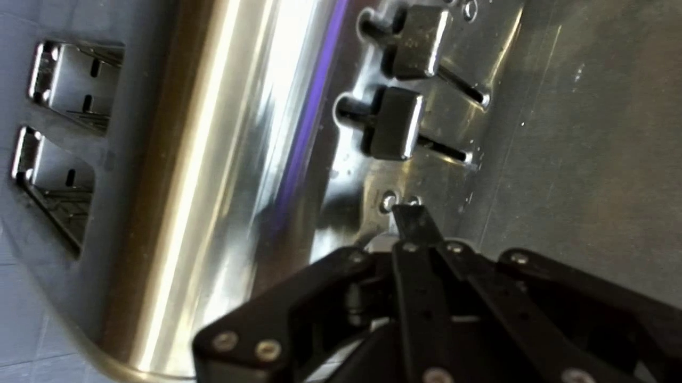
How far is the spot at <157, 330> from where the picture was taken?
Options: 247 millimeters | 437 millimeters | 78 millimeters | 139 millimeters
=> 139 millimeters
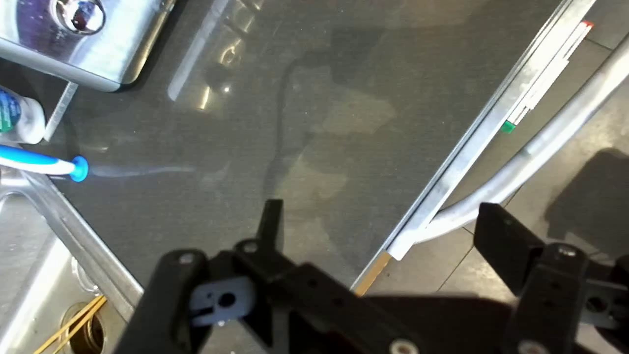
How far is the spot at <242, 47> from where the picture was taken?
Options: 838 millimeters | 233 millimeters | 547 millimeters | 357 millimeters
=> 357 millimeters
